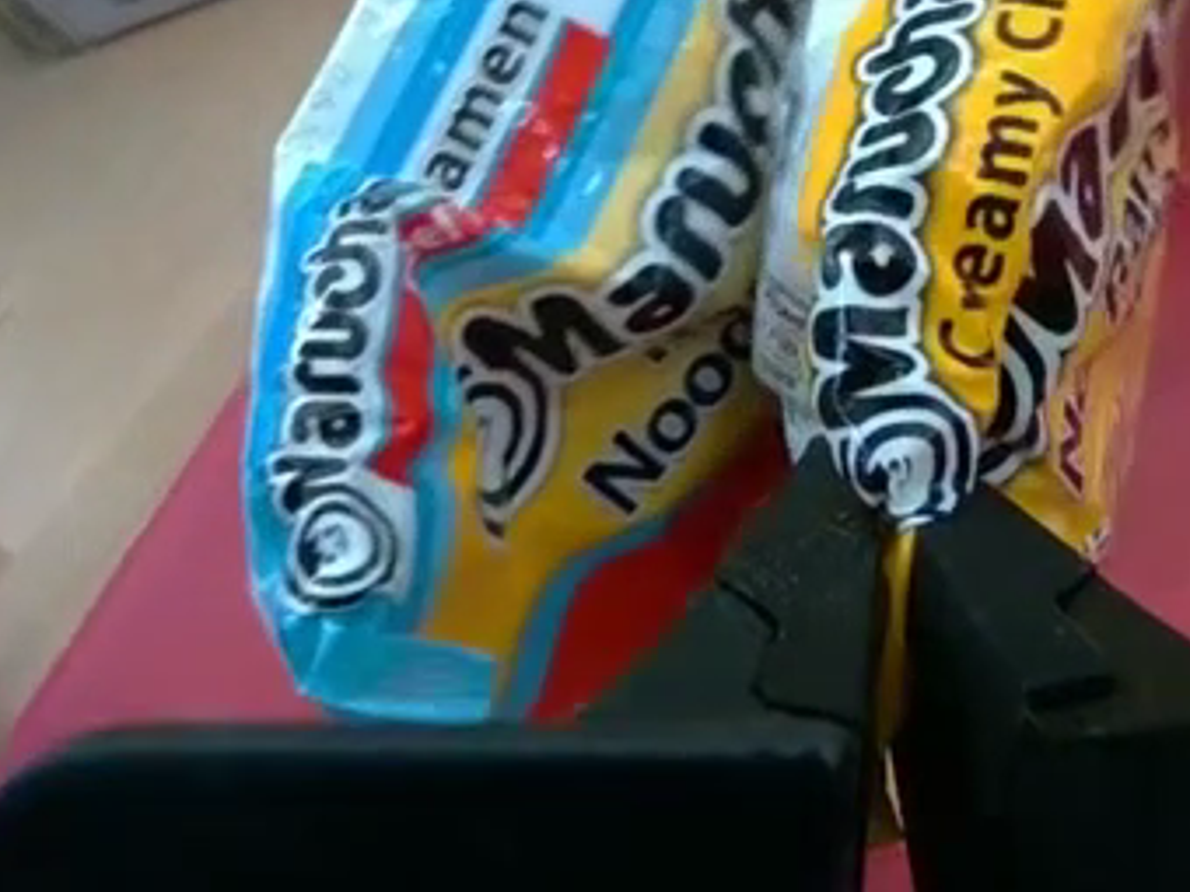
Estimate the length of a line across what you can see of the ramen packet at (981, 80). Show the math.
Physical size ≈ 3.7 cm
Opposite edges: (798, 53), (1168, 109)
Apparent size = √((1168 − 798)² + (109 − 53)²) = 374 px
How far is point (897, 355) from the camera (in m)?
0.092
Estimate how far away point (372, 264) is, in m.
0.110
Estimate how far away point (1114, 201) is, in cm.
10.6
